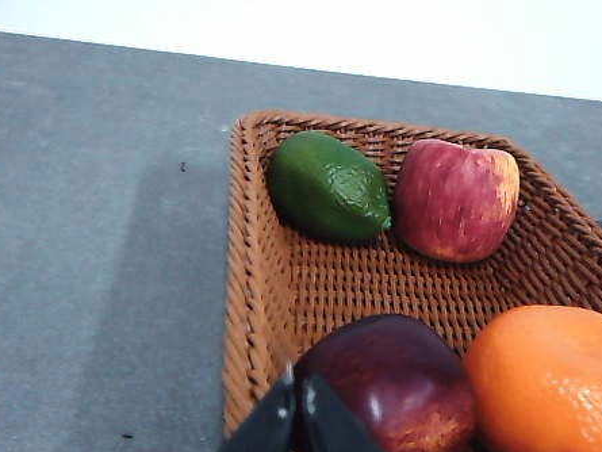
the spot at column 568, row 140 depth (from camera):
25 inches
the spot at column 518, row 244 vs the spot at column 567, row 39 farther:
The spot at column 567, row 39
the spot at column 265, row 160 distance from viewpoint:
15 inches
